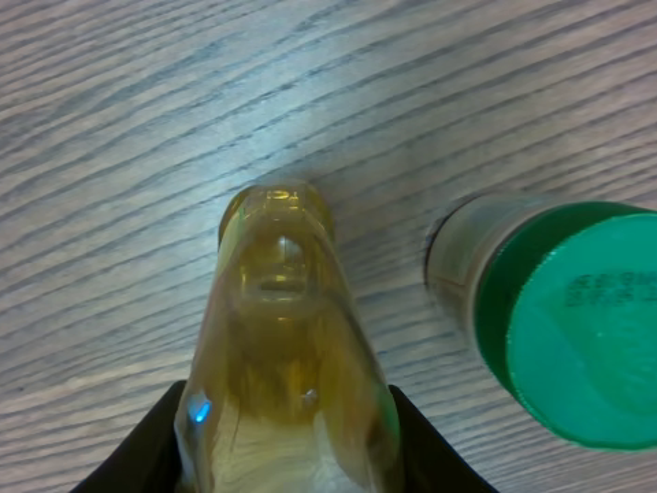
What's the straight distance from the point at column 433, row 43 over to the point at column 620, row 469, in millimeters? roughly 218 millimeters
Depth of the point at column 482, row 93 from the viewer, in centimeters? Depth: 18.7 centimeters.
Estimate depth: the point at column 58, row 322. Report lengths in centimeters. 19.7 centimeters or so.
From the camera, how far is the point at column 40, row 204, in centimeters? About 18.7 centimeters.
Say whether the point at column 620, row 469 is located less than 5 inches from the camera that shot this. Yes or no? no
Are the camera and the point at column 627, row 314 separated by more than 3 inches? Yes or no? yes
